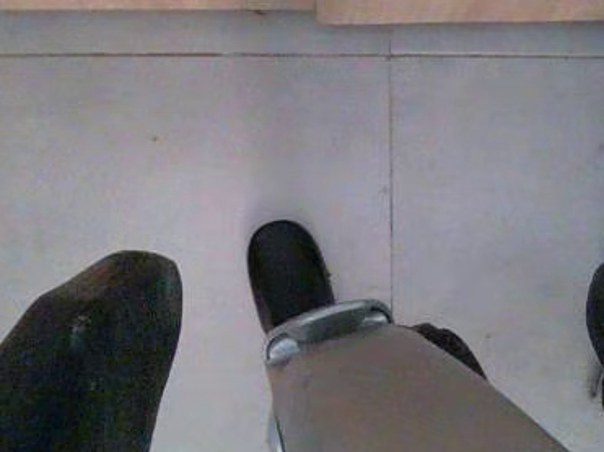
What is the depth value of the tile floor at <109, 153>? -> That's 25.2 inches.
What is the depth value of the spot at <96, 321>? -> That's 2.9 inches.
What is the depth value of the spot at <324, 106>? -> That's 25.3 inches.
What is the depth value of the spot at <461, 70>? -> That's 25.3 inches.
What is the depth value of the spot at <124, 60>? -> That's 25.2 inches.
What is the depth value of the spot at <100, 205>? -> That's 25.2 inches.
